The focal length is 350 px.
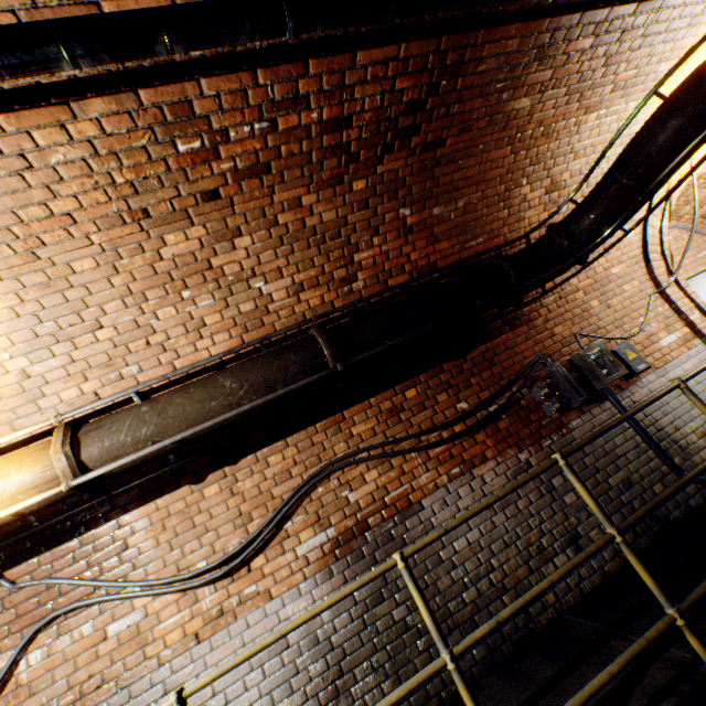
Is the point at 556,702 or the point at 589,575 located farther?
the point at 589,575

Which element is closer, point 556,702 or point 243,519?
point 556,702

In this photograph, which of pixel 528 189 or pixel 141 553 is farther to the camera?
pixel 528 189

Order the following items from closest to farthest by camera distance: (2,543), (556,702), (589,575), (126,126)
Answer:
1. (126,126)
2. (556,702)
3. (2,543)
4. (589,575)

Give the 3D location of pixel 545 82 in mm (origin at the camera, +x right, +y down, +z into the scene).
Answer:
(1634, -2299, 2996)

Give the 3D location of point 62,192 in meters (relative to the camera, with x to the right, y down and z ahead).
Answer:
(-1.64, -0.90, 1.99)

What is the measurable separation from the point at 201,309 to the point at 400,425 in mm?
2257

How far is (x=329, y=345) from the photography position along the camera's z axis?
9.50ft

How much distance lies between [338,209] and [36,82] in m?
1.99

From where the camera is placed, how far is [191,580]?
3.04 meters

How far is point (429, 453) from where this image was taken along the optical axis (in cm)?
367

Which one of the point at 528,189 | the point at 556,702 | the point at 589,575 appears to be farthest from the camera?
the point at 528,189

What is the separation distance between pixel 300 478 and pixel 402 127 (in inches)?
124

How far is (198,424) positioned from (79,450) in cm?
77

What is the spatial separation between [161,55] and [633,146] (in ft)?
11.3

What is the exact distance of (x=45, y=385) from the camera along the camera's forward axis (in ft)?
9.14

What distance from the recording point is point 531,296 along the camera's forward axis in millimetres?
4379

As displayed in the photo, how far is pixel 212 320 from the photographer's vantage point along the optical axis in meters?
3.12

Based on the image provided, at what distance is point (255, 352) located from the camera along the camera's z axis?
3367mm

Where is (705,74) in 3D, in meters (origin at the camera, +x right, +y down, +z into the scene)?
(2.46, -1.94, 2.46)

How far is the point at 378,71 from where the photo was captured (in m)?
2.26

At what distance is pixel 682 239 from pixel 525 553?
18.7 ft

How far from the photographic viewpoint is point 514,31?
2480 millimetres
